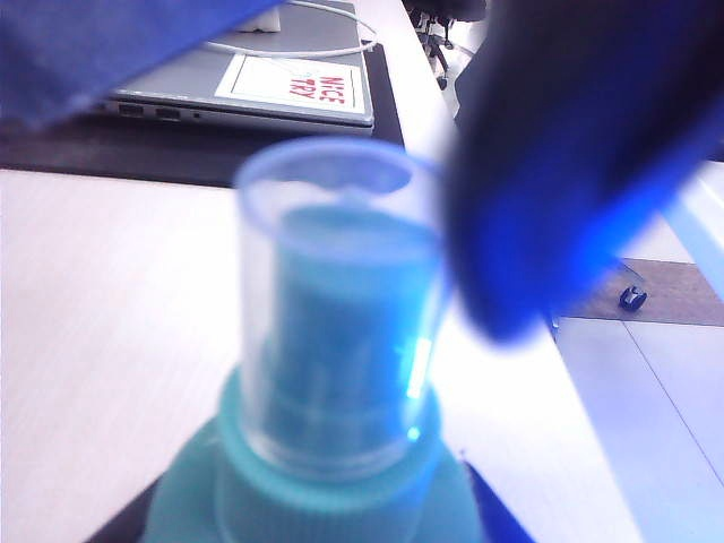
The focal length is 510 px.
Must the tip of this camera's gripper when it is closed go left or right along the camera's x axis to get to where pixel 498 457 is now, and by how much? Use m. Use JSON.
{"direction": "right", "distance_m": 0.049}

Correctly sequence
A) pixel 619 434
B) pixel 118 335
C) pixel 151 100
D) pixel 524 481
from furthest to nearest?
pixel 619 434 → pixel 151 100 → pixel 118 335 → pixel 524 481

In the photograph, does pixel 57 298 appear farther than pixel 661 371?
No

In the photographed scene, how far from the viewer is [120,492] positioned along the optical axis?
0.455 ft

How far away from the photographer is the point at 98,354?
17.4 cm

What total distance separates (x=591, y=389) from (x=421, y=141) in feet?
3.04

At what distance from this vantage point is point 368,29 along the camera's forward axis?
507mm

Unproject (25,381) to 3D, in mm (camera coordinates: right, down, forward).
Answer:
(-108, 34, 161)

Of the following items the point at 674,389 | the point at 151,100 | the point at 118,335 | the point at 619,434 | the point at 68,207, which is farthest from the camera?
the point at 674,389

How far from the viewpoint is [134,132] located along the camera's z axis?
0.966 feet

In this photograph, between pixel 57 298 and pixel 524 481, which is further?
pixel 57 298

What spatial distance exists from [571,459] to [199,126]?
0.856ft

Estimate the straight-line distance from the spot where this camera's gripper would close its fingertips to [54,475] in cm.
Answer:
9.0

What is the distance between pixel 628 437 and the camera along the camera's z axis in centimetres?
101.1

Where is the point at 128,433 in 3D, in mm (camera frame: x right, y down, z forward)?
(-72, 48, 152)

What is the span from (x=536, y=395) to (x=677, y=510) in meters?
0.94

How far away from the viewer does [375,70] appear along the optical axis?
440 mm

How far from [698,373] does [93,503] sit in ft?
4.38

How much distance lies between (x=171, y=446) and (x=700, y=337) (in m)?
1.43

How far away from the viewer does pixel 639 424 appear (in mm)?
1038

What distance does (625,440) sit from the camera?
1.00 meters

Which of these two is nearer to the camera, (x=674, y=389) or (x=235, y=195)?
(x=235, y=195)

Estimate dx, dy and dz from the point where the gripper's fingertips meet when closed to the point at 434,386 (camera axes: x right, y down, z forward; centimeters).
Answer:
(3.2, 0.2, 8.6)

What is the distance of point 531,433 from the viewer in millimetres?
172

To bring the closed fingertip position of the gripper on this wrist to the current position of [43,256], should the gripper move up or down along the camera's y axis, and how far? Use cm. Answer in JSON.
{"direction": "up", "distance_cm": 4.5}

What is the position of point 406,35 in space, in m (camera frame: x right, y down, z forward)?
(0.038, -0.255, 0.555)

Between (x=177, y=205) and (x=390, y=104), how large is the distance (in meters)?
0.20
